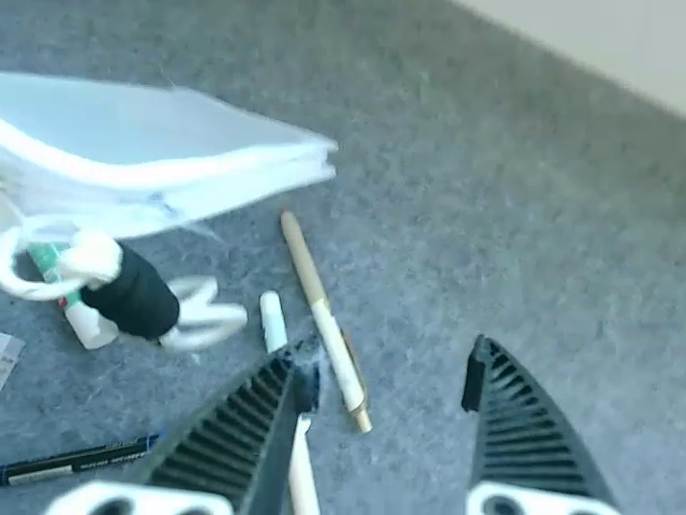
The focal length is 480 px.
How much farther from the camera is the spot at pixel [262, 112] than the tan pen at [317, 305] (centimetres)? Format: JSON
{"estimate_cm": 5.3}
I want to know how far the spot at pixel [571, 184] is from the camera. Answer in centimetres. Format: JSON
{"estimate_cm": 35.0}
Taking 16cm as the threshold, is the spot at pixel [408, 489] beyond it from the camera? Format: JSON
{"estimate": true}
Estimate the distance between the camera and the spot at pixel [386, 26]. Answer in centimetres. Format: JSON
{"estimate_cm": 38.5}
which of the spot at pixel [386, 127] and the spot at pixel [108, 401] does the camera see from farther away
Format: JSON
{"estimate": "spot at pixel [386, 127]"}
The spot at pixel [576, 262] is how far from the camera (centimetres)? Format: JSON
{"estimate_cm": 32.4}
